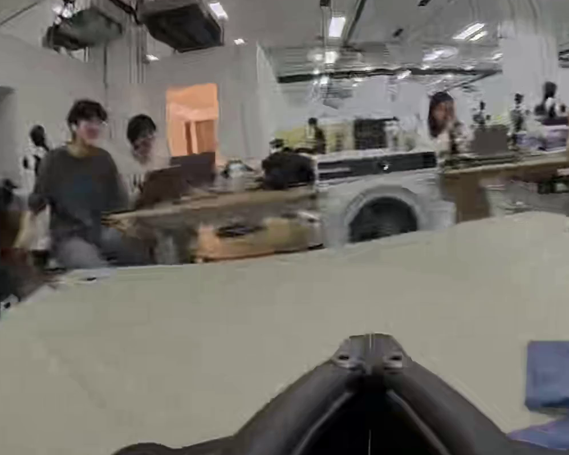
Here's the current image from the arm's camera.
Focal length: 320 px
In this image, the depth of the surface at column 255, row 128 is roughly twenty feet.
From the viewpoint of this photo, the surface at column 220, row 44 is nineteen feet away.
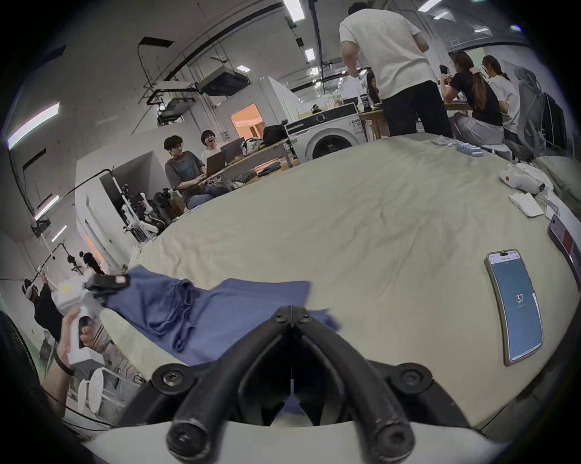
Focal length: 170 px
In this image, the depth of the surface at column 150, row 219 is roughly eight feet.
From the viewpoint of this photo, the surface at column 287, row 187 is two feet away.
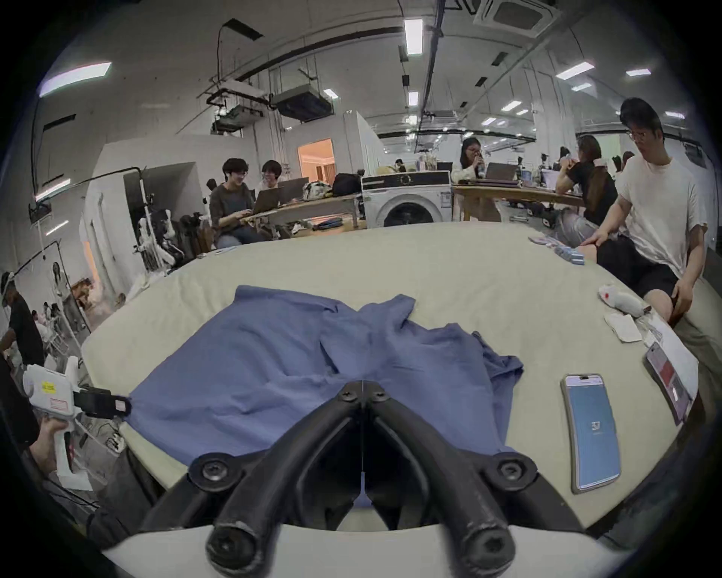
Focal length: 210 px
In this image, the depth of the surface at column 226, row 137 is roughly thirteen feet.
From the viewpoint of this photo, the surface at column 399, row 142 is twenty-two feet away.
